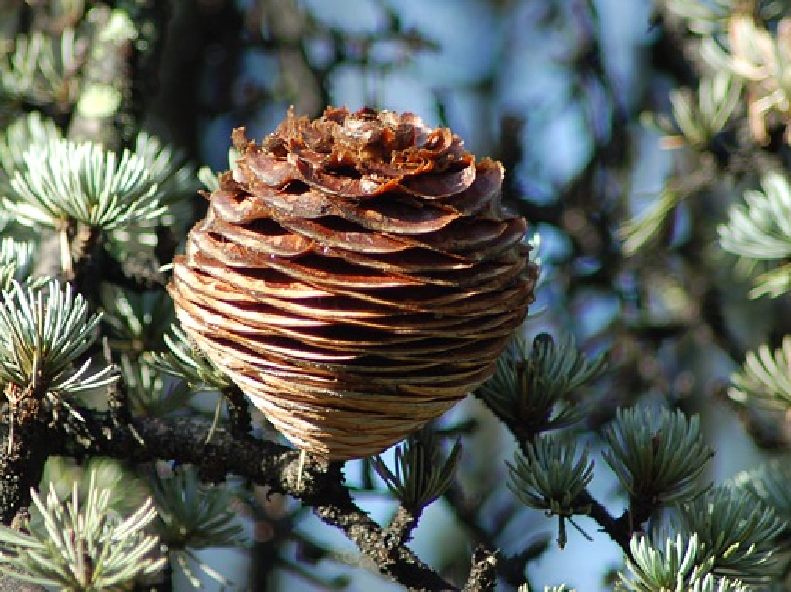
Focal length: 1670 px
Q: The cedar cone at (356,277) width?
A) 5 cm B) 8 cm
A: A) 5 cm
